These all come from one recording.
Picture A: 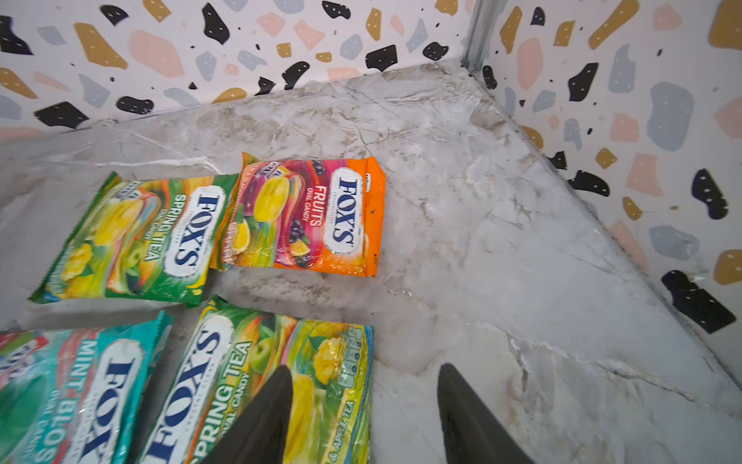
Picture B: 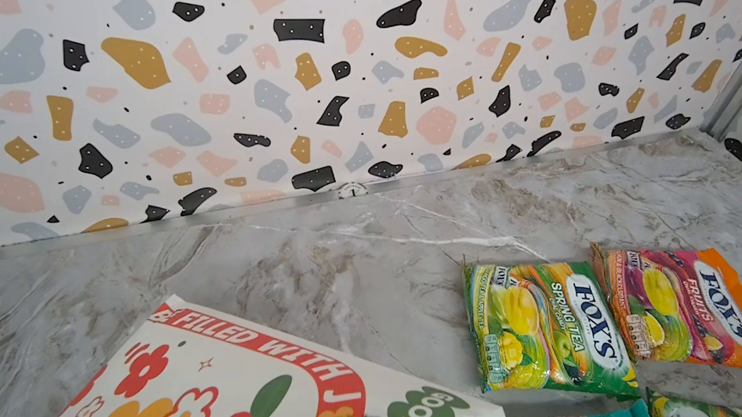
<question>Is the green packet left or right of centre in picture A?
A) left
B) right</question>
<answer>A</answer>
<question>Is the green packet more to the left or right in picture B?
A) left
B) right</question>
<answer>B</answer>
